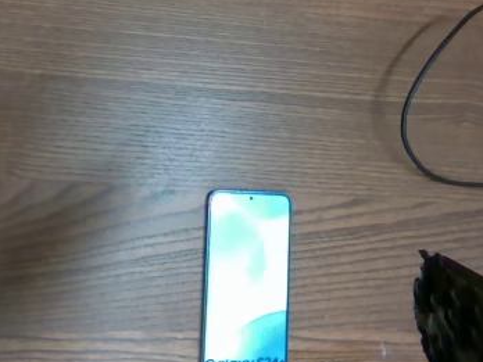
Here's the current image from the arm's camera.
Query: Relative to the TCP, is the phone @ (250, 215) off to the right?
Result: Yes.
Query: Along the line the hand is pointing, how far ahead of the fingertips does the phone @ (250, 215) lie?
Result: The phone @ (250, 215) is 24.6 cm ahead.
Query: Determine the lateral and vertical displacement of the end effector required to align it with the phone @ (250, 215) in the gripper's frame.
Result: You'd move 6.5 cm right and 17.4 cm down.
